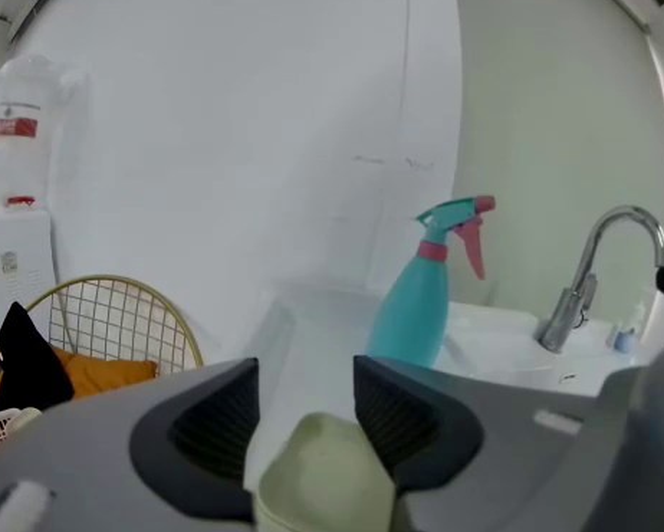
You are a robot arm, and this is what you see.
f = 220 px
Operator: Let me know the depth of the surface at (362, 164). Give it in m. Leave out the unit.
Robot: 0.29
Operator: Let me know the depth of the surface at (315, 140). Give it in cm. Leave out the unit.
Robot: 29
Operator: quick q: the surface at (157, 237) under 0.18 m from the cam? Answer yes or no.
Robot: No.
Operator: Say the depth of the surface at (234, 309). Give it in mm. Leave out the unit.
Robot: 360
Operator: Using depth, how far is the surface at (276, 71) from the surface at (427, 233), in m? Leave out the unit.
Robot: 0.34
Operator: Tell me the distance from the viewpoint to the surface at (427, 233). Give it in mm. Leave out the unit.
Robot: 217
